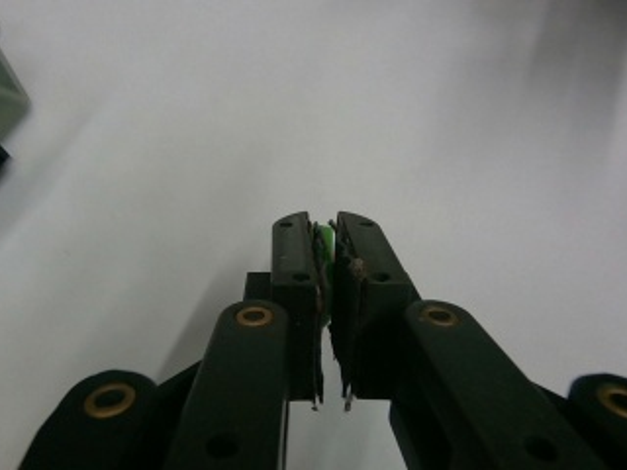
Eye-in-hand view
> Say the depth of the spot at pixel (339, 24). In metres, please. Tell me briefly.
I'd say 0.186 meters.
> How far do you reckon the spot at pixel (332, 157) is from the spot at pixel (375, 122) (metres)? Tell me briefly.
About 0.025 meters.
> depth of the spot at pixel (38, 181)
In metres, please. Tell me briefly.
I'd say 0.134 meters.
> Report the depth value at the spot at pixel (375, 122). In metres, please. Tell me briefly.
About 0.166 meters.
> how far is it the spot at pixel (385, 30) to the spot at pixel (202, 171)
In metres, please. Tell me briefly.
They're about 0.107 meters apart.
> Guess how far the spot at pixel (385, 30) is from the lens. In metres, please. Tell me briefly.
0.189 meters.
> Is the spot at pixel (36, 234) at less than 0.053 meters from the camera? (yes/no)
no
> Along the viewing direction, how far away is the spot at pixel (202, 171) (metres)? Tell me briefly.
About 0.145 meters from the camera.
